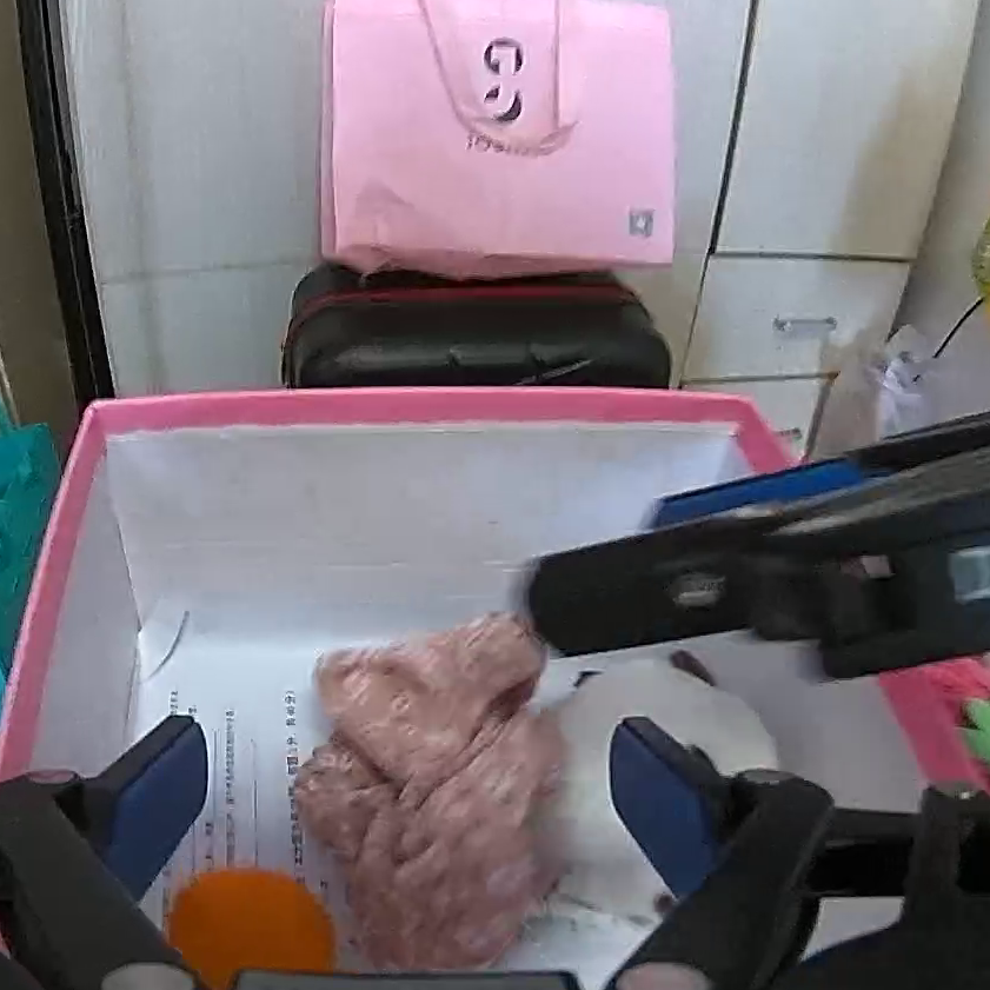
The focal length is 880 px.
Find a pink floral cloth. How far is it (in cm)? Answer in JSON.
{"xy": [432, 770], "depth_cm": 20.3}
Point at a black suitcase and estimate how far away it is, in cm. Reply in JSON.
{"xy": [386, 330], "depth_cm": 76.4}
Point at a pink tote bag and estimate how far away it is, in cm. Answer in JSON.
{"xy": [497, 127], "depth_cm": 71.4}
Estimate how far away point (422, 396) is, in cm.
25.3
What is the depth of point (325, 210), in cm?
74.5
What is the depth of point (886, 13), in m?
0.774
